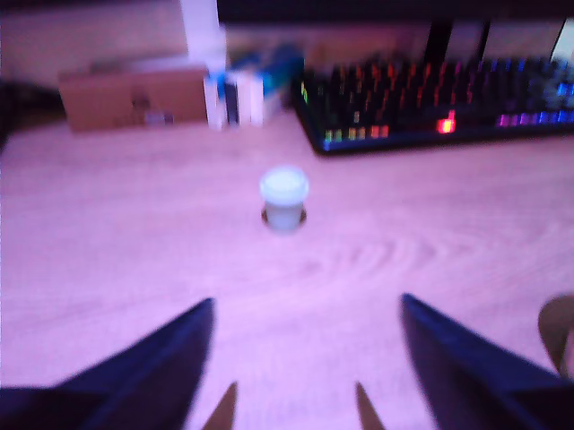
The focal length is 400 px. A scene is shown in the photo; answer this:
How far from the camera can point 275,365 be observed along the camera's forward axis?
230 millimetres

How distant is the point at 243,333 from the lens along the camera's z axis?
24.6 cm

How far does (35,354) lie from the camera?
232mm

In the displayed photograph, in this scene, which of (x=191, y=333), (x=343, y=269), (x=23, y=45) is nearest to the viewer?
(x=191, y=333)

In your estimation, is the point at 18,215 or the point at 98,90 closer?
the point at 18,215

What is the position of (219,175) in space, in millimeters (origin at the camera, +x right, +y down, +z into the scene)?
(-65, -41, 376)

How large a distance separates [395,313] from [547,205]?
0.194 m

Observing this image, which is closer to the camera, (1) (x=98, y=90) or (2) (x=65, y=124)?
(1) (x=98, y=90)

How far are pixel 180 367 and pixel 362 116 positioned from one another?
338mm

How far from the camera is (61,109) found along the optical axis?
465 millimetres

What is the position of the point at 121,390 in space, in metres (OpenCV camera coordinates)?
(-0.032, 0.033, 0.077)

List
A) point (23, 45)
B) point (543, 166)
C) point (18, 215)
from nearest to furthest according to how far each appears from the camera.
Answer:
point (18, 215)
point (543, 166)
point (23, 45)

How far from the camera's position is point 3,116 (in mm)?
416

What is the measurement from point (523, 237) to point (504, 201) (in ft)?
0.157

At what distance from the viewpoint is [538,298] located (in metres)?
0.273

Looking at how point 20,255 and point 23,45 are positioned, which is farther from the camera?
point 23,45

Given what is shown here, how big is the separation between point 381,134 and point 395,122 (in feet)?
0.060

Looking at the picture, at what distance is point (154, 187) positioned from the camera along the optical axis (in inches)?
14.11

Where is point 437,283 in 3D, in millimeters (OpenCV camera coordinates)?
(102, 45, 281)

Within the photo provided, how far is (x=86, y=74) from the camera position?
41.3cm

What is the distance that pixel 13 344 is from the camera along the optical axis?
23.6 centimetres

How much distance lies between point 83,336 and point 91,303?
0.082 feet

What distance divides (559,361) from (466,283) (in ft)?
0.225
